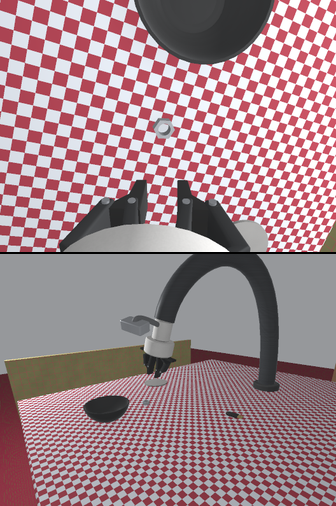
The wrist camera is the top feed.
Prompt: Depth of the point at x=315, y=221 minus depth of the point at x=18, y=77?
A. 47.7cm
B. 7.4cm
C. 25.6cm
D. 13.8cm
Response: D

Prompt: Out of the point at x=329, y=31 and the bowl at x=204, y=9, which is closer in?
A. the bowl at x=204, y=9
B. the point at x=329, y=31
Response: A

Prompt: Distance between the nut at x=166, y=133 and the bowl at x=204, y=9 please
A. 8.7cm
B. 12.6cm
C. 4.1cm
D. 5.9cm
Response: B

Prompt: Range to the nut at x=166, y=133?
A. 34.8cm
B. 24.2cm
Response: B

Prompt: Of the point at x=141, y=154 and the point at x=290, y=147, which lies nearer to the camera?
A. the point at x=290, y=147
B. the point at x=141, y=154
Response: B

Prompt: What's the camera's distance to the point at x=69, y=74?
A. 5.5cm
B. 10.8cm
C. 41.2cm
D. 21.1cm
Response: D

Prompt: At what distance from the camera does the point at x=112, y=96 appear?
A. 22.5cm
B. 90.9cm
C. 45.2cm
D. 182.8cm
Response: A

